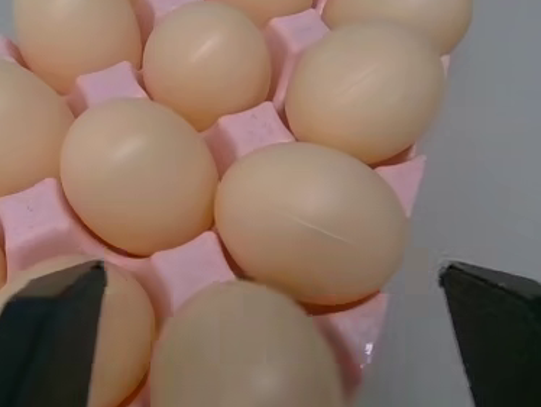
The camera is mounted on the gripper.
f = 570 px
Along the camera's viewing axis, the spot at [169, 378] is ten centimetres out.
Of the spot at [141, 186] and the spot at [100, 35], the camera is closer to the spot at [141, 186].
In camera coordinates, the spot at [51, 225] has a depth of fourteen centimetres.
The 3D distance between the spot at [12, 248] and the spot at [112, 397] comes to five centimetres.
The segment joining the spot at [141, 186] and the spot at [169, 378] has a length of five centimetres.
The spot at [154, 307] sits thirteen centimetres from the camera.
From where the picture was taken, the spot at [112, 397] is about twelve centimetres away.
The range from the camera to the spot at [12, 248] is thirteen centimetres.
